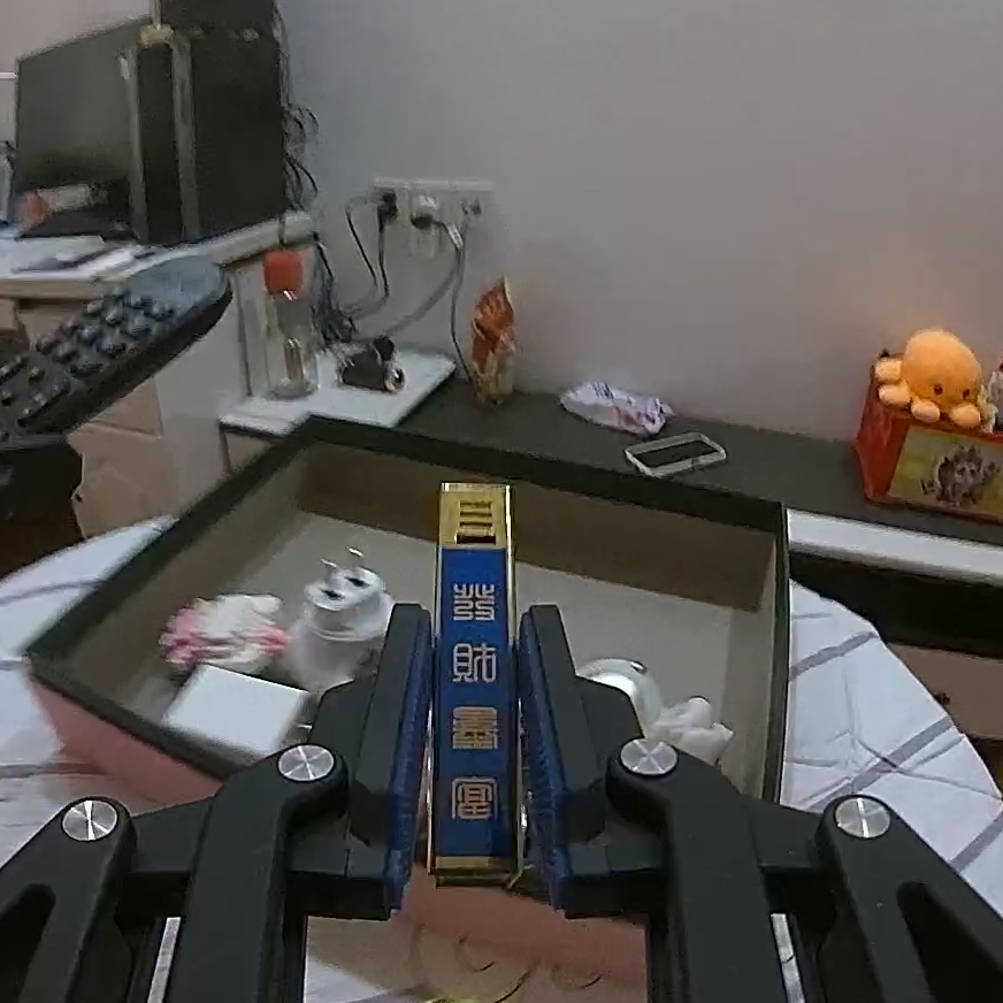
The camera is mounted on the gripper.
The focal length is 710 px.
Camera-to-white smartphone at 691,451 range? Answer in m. 1.161 m.
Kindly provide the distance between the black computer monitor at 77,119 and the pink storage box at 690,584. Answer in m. 1.579 m.
